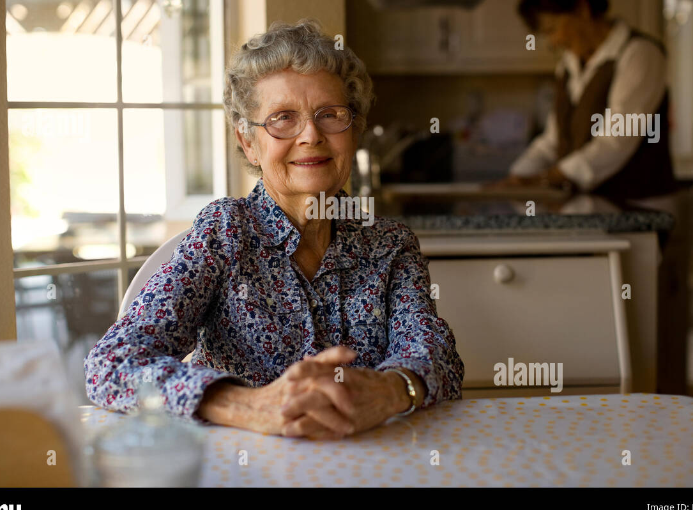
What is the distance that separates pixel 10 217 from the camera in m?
2.00

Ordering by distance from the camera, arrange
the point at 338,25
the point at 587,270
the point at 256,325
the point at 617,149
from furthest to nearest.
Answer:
the point at 617,149 > the point at 338,25 > the point at 587,270 > the point at 256,325

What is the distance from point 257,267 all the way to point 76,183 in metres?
1.06

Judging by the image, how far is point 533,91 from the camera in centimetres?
559

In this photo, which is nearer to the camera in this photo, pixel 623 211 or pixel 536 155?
pixel 623 211

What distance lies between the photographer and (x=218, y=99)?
8.03 ft

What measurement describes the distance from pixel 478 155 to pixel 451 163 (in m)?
0.22

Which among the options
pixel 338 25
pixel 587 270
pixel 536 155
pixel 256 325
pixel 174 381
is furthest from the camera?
pixel 536 155

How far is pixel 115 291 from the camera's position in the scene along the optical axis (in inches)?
88.3

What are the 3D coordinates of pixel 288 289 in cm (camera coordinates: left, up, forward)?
(10, -6, 134)

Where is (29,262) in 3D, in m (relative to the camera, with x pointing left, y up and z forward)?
(0.84, -0.02, 2.08)

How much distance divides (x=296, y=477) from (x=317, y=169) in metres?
0.67

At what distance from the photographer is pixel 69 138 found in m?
2.13

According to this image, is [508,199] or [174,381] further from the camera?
[508,199]

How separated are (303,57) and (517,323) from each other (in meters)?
0.94

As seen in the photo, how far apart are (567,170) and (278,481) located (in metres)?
2.56

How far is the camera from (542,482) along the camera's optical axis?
0.82 metres

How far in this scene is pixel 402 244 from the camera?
1.44 m

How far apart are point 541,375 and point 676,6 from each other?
543cm

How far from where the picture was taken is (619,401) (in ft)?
3.63

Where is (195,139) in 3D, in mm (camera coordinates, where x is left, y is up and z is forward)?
(464, 353, 2409)

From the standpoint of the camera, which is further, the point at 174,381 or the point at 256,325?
the point at 256,325

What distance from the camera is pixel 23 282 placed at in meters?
2.06
